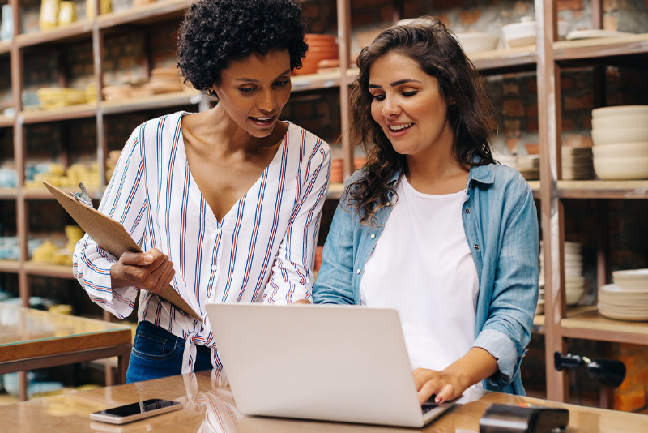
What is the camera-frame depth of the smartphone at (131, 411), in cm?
110.5
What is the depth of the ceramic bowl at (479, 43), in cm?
248.4
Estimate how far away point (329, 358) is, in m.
0.995
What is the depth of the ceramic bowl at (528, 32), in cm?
236.1
